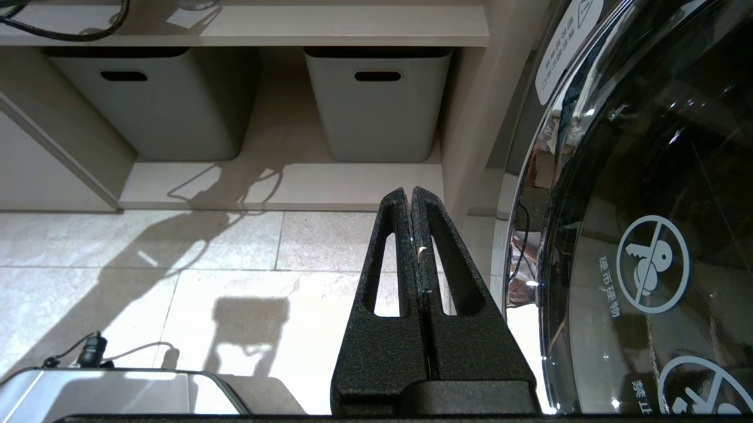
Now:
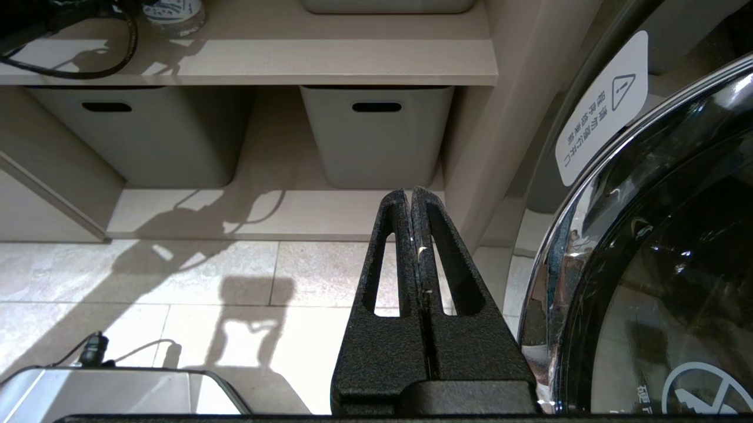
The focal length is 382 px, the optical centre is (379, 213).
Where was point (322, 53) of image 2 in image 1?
[327, 17]
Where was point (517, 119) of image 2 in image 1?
[507, 74]
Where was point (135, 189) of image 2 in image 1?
[145, 162]
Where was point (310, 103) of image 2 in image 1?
[315, 72]
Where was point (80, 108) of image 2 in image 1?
[99, 77]
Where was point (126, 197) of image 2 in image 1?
[137, 169]
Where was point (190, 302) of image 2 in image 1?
[200, 267]
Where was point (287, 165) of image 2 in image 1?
[291, 140]
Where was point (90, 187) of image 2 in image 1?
[105, 157]
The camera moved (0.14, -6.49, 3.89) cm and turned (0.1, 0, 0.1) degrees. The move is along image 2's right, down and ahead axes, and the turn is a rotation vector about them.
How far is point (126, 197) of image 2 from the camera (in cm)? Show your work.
Match in image 1: (137, 169)
Lens distortion: small
Without the rotation = (137, 169) rotated by (-0.1, 0, -0.1) degrees = (137, 170)
Parallax in y = 170 - 197 = -27 px
Pixels from centre = 170 - 213 = -43 px
Depth = (focal length × move down - pixels from centre × move ahead) / parallax = (382 × (-6.49) - (-43) × 3.89) / (-27) = (-2479.18 - (-167.27)) / (-27) = -2311.91 / (-27) = 85.6 cm
